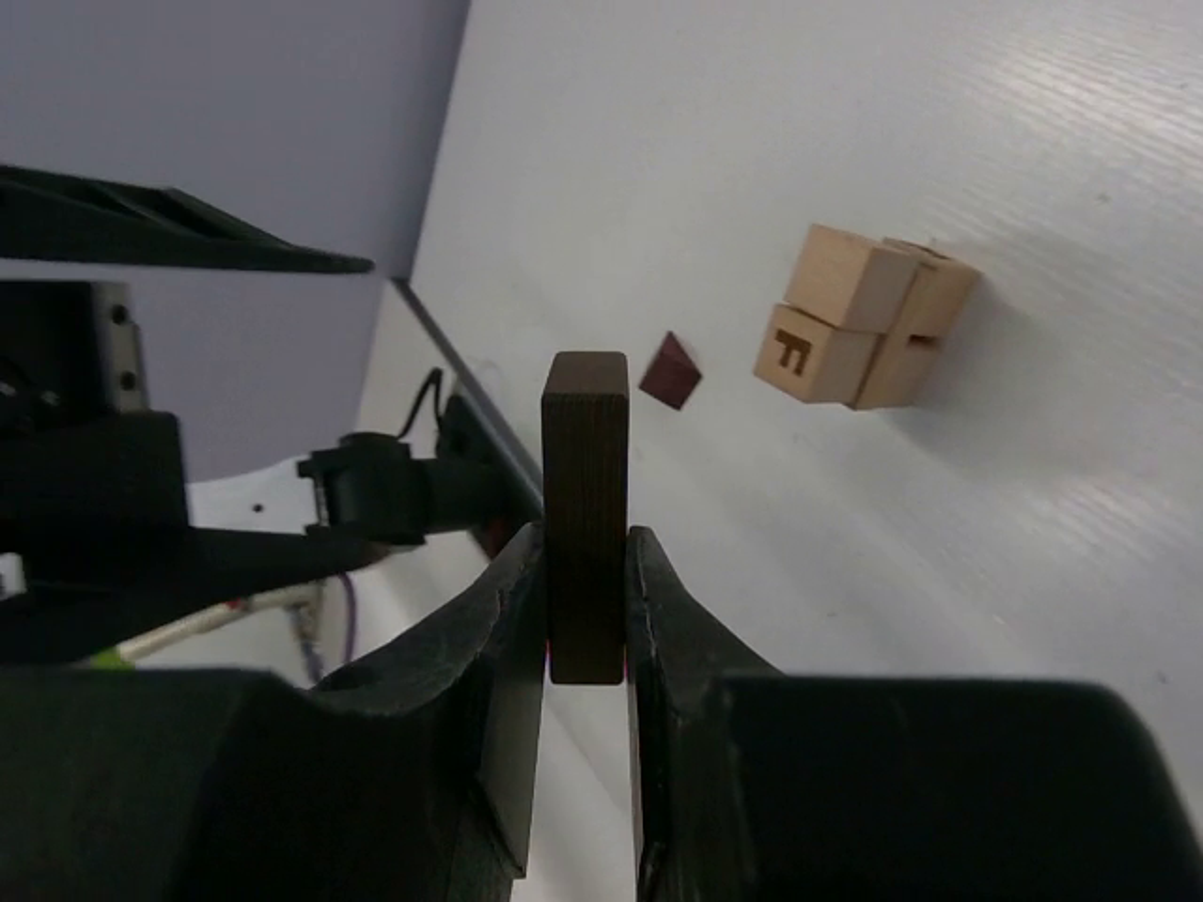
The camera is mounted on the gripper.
Prompt: Can you estimate how wide the plain tan block near [816, 361] actually is? Answer in inches.
Response: 1.6

Prompt: Camera distance of the plain tan block near [816, 361]? Answer in inches.
Response: 10.6

